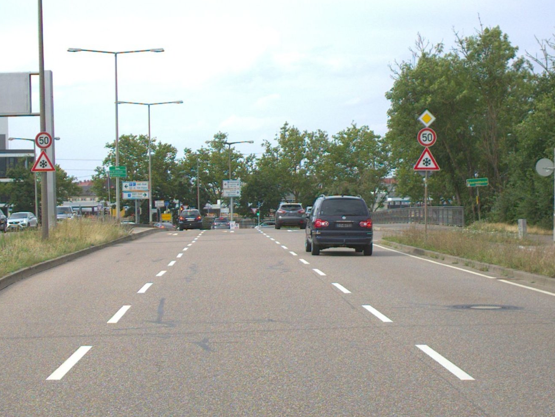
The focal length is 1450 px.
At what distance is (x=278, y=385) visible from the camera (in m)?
12.1

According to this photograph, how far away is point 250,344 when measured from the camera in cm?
1571

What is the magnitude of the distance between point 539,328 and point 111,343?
5355mm

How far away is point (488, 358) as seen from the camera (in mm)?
14230

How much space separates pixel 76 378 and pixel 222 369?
4.80 ft

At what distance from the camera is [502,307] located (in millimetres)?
20871

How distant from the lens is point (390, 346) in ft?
50.1

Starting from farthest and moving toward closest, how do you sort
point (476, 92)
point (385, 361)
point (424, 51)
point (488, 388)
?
1. point (424, 51)
2. point (476, 92)
3. point (385, 361)
4. point (488, 388)

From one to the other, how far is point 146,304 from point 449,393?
34.0 ft

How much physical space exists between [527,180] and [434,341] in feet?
181

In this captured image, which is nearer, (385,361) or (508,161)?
(385,361)

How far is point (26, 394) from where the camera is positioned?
11.4m

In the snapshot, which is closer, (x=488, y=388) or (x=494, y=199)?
(x=488, y=388)

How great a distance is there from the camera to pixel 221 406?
35.9 feet

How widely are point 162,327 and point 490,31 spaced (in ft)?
198

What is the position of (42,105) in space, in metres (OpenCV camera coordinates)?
(-9.77, -4.25, 60.22)

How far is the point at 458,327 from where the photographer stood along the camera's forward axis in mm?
17738

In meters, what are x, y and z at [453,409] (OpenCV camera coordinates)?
(1.29, 1.46, 10.70)

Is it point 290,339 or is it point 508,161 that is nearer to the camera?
point 290,339

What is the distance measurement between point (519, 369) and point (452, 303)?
28.5 ft

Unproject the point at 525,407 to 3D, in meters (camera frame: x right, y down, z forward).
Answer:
(1.85, 1.47, 10.92)

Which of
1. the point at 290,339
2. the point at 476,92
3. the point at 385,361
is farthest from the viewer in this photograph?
the point at 476,92

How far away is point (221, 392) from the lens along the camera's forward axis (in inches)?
455
